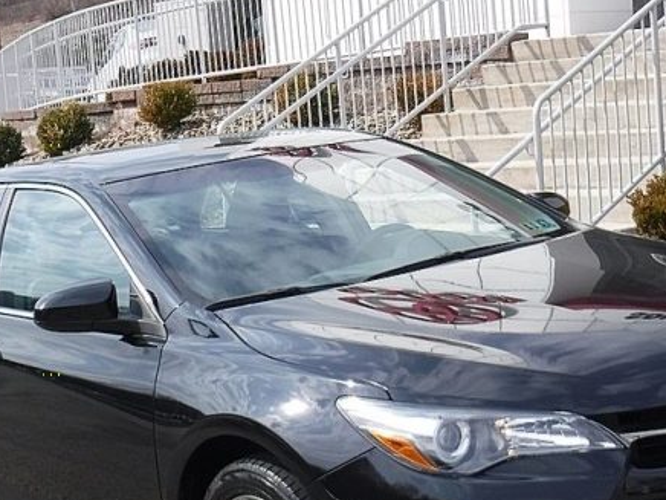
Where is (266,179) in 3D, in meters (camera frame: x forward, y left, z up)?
(5.73, 0.25, 0.26)

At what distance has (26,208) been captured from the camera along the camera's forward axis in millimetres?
5985

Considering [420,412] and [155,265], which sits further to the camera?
[155,265]

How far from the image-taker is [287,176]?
5.78 meters

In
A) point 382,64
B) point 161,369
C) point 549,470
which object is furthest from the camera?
point 382,64

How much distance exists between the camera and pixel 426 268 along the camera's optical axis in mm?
5302

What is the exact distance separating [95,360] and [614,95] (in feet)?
26.0

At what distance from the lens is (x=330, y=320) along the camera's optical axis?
15.5 ft

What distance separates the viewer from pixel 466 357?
4.28 m

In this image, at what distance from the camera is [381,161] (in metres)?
6.16

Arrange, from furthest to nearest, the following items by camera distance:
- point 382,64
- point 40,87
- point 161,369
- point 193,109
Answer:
point 40,87 → point 193,109 → point 382,64 → point 161,369

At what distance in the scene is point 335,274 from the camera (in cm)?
526

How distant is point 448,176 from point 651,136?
6.54m

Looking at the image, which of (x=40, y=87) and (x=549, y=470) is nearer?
(x=549, y=470)

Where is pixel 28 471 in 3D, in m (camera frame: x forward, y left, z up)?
(5.49, 1.09, -0.79)

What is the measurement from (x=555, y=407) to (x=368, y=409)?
1.70ft

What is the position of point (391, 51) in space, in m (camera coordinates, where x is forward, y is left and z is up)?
(15.99, -0.61, 2.06)

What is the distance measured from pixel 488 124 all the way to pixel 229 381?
10250 millimetres

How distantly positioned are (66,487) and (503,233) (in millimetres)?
1855

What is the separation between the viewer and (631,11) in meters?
18.0

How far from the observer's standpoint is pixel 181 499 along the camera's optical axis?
480 centimetres

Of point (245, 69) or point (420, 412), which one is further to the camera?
point (245, 69)

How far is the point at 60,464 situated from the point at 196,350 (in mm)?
825
